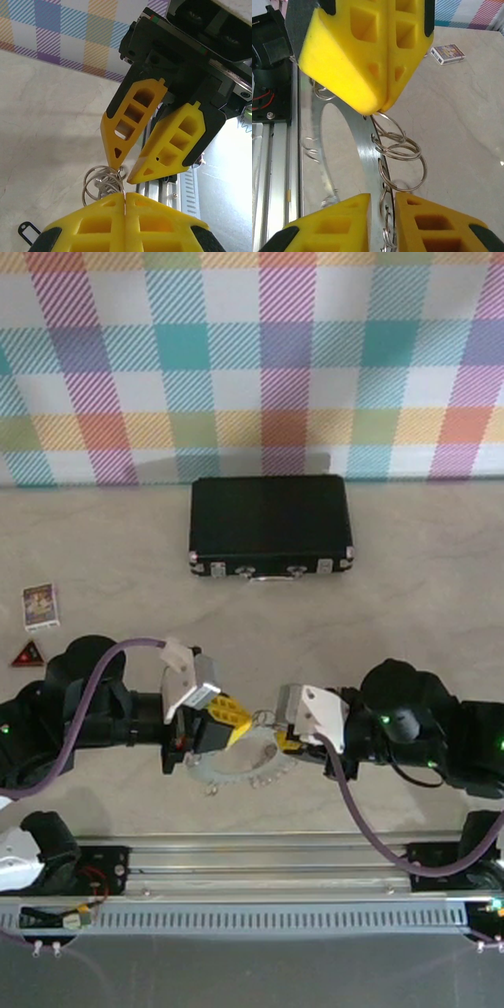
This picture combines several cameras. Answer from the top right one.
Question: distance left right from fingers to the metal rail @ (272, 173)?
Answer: left by 17.9 centimetres

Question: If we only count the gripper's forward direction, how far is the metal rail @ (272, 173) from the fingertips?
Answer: 20.0 centimetres

